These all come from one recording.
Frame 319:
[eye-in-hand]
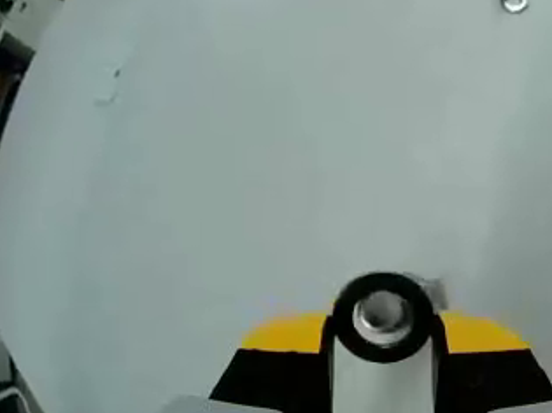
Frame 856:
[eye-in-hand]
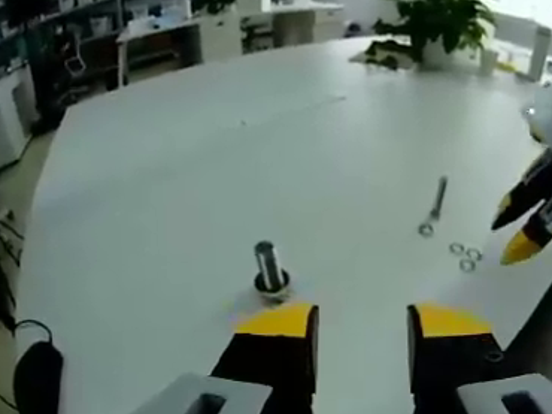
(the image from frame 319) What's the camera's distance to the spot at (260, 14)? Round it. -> 30 centimeters.
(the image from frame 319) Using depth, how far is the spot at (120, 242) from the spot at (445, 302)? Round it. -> 29 centimeters.
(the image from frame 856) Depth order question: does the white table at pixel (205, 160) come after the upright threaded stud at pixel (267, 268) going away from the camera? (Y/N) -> Y.
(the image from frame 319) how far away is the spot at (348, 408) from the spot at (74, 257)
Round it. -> 34 centimeters.
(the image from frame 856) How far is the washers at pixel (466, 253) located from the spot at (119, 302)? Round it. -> 41 centimeters.
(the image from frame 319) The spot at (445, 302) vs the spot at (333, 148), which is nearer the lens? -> The spot at (445, 302).
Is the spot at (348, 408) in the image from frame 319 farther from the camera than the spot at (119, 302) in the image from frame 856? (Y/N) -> N.
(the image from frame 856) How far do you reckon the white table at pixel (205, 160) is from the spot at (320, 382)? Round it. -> 41 centimeters.
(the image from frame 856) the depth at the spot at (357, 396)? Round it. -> 23 centimeters.
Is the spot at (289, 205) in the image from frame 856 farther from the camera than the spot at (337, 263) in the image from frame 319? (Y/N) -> Y.
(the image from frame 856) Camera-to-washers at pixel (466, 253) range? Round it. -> 32 centimeters.
